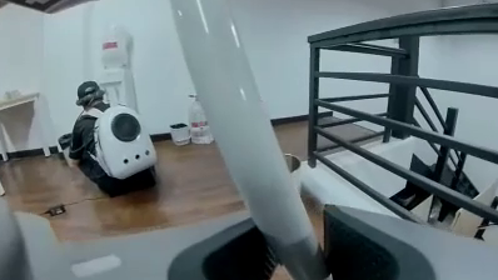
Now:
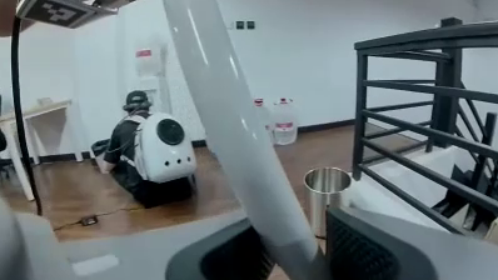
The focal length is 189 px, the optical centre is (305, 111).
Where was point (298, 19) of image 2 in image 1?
[264, 14]
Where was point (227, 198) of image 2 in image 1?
[188, 186]
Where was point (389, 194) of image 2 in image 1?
[346, 183]
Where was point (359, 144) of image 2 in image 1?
[313, 132]
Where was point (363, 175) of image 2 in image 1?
[318, 163]
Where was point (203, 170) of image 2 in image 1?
[165, 162]
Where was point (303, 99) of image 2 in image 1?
[268, 92]
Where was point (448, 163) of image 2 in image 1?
[406, 153]
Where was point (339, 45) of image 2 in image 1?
[304, 40]
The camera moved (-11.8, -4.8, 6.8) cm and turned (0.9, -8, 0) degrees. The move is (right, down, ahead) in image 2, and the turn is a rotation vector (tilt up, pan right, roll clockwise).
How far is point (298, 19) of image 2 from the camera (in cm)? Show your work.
In image 1: (264, 14)
Lens distortion: too large to triangulate
Depth by eye ≈ 215.0 cm
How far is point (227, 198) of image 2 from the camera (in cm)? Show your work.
In image 1: (188, 186)
Lens distortion: too large to triangulate
Depth by eye ≈ 116.5 cm
